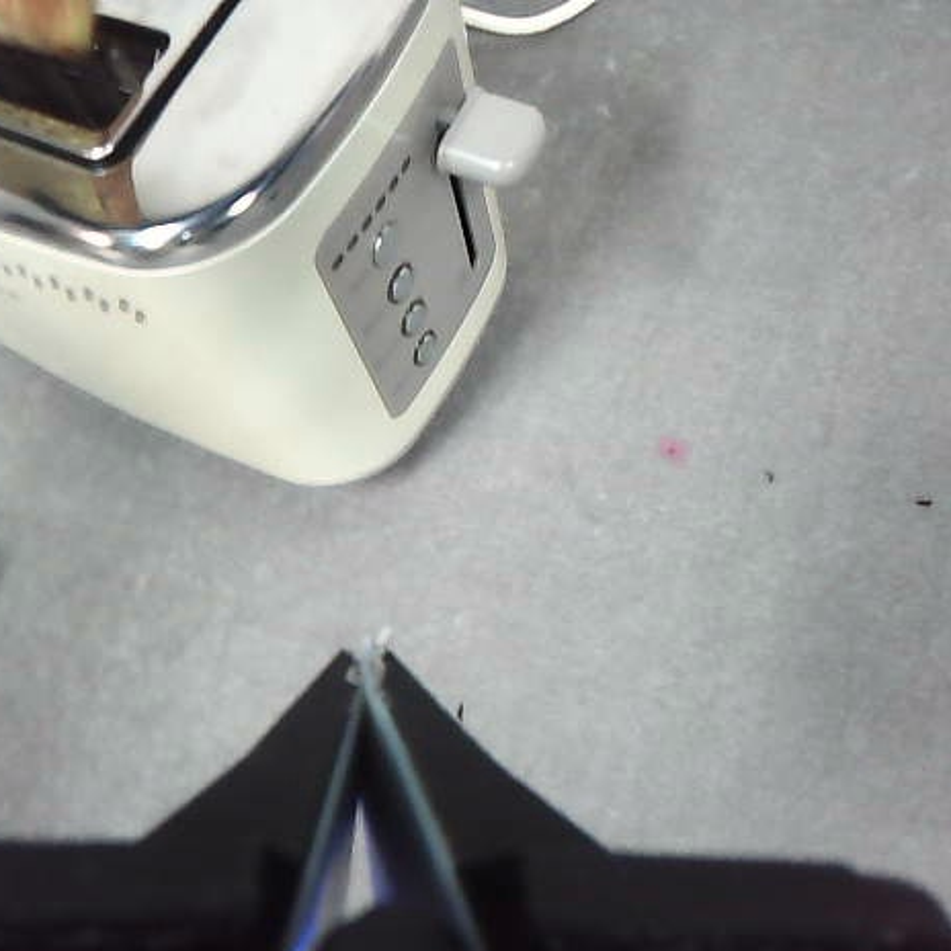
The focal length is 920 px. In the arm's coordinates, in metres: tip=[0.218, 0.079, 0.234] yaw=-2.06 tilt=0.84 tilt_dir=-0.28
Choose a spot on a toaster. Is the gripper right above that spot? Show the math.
Toaster: at (226, 216)
Where the gripper would land: (518, 826)
Offset right in the image: about -0.052 m
Offset up in the image: about 0.132 m
Image right, in the arm's axes = (cos(yaw), sin(yaw)) = (cos(-2.06), sin(-2.06)) = (-0.470, -0.883)
Image up, in the arm's axes = (-sin(yaw), cos(yaw)) = (0.883, -0.470)
Move = offset right * image right + offset up * image up = -0.052 * (-0.470, -0.883) + 0.132 * (0.883, -0.470) = (0.141, -0.016) m
Target = tip + move = (0.218, 0.079) + (0.141, -0.016) = (0.359, 0.063) m
Length of the move = sqrt(0.141^2 + (-0.016)^2) = 0.142 m
Lined up (within 0.02 m)? 0.142 >= 0.02, so no
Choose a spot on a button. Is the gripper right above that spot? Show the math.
Button: at (402, 281)
Where the gripper would land: (518, 826)
Offset right in the image: about -0.020 m
Offset up in the image: about 0.161 m
Image right, in the arm's axes = (cos(yaw), sin(yaw)) = (cos(-2.06), sin(-2.06)) = (-0.470, -0.883)
Image up, in the arm's axes = (-sin(yaw), cos(yaw)) = (0.883, -0.470)
Move = offset right * image right + offset up * image up = -0.020 * (-0.470, -0.883) + 0.161 * (0.883, -0.470) = (0.152, -0.058) m
Target = tip + move = (0.218, 0.079) + (0.152, -0.058) = (0.370, 0.021) m
Length of the move = sqrt(0.152^2 + (-0.058)^2) = 0.163 m
Lined up (within 0.02 m)? 0.163 >= 0.02, so no
